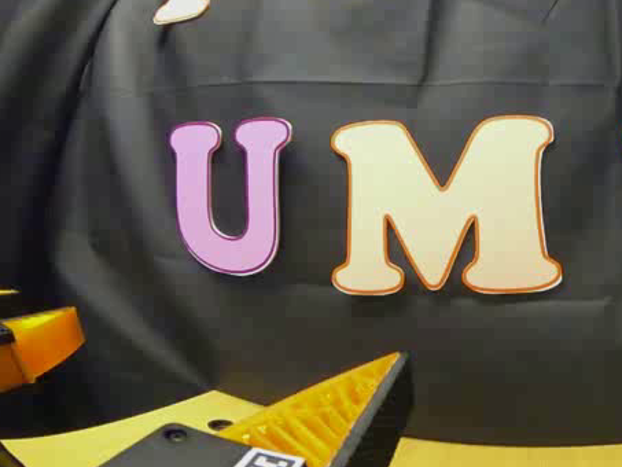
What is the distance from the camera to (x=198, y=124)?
2.573ft

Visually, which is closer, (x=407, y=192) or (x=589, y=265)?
(x=589, y=265)

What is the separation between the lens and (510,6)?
0.65 meters

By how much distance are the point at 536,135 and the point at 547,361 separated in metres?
0.41

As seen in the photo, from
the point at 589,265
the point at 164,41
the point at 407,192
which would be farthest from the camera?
the point at 164,41

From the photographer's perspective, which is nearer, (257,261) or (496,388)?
(496,388)

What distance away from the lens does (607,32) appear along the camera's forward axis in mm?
564

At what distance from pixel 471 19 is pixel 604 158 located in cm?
38.0

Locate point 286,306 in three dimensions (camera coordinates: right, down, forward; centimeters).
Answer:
(-5.1, 14.2, 77.3)

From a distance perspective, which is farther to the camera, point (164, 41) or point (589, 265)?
point (164, 41)

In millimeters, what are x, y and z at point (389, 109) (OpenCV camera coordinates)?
(123, -232, 700)

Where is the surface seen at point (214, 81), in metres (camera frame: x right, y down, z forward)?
(-0.205, -0.299, 0.789)

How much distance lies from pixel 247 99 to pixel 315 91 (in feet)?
0.42

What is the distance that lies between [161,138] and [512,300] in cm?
70.2

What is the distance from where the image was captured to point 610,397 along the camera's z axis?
54.8 centimetres

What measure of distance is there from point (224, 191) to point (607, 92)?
0.69 m

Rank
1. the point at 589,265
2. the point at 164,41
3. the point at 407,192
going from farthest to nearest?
the point at 164,41, the point at 407,192, the point at 589,265

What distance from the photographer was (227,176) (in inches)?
30.60

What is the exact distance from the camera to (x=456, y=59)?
674 millimetres

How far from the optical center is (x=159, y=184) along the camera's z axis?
80.7 centimetres

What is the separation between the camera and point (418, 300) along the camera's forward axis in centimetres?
68.0

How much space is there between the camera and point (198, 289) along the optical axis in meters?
0.81

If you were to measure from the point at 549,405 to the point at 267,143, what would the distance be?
0.67 meters
